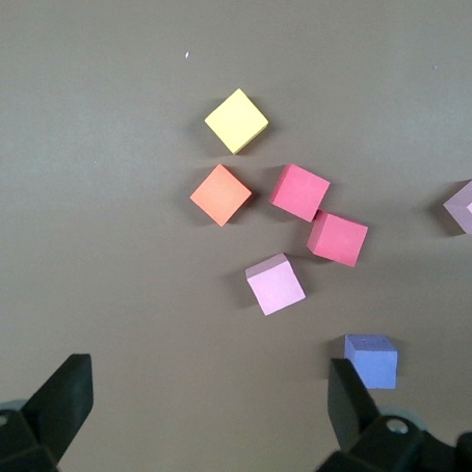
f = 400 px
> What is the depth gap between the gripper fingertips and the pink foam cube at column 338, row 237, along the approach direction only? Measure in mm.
Approximately 395 millimetres.
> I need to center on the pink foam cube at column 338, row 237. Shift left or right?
For the pink foam cube at column 338, row 237, it's right.
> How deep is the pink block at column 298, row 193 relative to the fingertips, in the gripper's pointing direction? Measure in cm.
It's 39.2 centimetres.
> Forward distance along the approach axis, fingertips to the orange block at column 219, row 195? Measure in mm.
About 393 millimetres, forward only.
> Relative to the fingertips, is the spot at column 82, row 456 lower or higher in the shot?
In the shot, the spot at column 82, row 456 appears lower than the fingertips.
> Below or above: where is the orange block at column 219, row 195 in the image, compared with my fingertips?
The orange block at column 219, row 195 appears above the fingertips in the image.
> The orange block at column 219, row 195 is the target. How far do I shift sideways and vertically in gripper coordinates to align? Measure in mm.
The gripper should go 13 millimetres left and 70 millimetres up.
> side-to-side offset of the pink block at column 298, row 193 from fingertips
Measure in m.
Just about 0.095 metres right.
